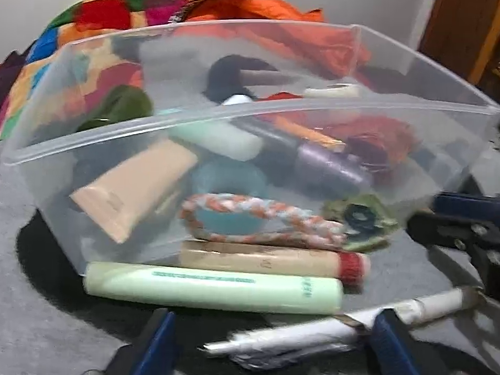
(1) Teleop here, how wide is the pale green tube located at (161, 285) so I can set the jaws? Say it as you would aloud.
Solution: Fourteen millimetres.
(2) How far back from the lens is the pale green tube located at (161, 285)? Say it as you would aloud.
Solution: One hundred nineteen millimetres.
